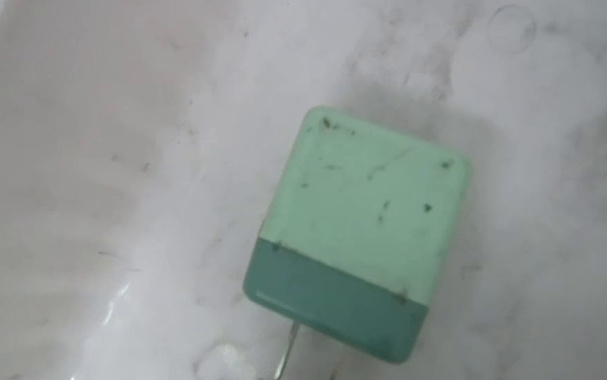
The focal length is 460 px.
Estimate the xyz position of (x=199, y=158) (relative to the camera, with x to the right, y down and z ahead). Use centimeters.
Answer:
(-3.2, -0.8, 14.1)

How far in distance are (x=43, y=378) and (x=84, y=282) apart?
0.103 feet

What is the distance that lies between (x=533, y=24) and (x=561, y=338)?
0.256 ft

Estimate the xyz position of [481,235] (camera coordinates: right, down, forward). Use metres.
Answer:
(0.048, 0.012, 0.125)

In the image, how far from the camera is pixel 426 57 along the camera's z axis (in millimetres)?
135

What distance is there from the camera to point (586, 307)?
119mm

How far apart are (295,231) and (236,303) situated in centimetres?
3.9

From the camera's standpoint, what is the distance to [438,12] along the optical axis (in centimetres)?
13.7

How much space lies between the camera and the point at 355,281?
0.336 ft

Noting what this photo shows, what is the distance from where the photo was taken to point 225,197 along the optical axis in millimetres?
138

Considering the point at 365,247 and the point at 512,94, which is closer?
the point at 365,247

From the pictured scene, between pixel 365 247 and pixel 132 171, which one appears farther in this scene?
pixel 132 171

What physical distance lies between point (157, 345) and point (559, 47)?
0.451ft

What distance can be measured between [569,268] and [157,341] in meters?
0.117

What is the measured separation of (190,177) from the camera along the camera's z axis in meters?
0.141

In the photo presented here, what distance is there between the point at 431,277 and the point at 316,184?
0.032 metres

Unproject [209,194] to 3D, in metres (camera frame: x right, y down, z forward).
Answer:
(-0.029, 0.002, 0.139)

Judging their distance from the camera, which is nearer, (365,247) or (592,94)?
(365,247)

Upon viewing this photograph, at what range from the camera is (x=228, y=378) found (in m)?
0.130

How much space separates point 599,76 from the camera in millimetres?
128

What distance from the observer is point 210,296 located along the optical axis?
13.5 centimetres
